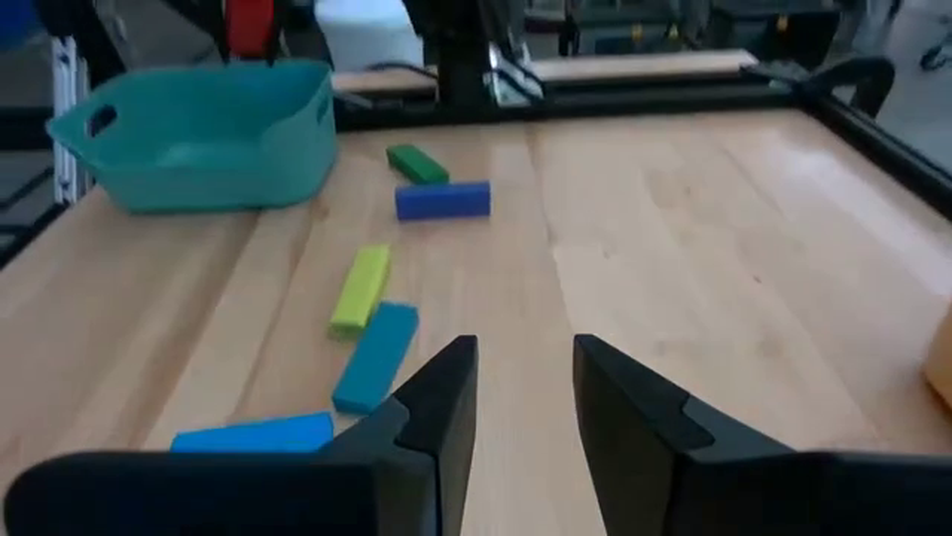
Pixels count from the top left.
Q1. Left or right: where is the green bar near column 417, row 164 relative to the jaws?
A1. left

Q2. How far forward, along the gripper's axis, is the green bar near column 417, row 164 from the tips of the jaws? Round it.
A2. 34cm

